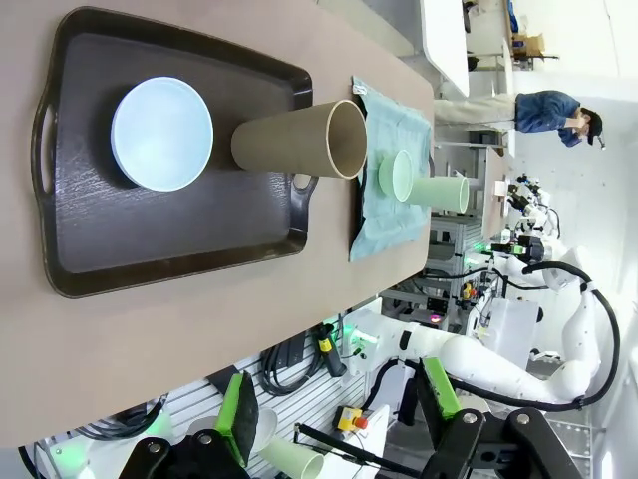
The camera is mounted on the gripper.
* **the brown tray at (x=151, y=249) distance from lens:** 408 millimetres
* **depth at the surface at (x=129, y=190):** 370 millimetres
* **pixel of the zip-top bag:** can't see any zip-top bag
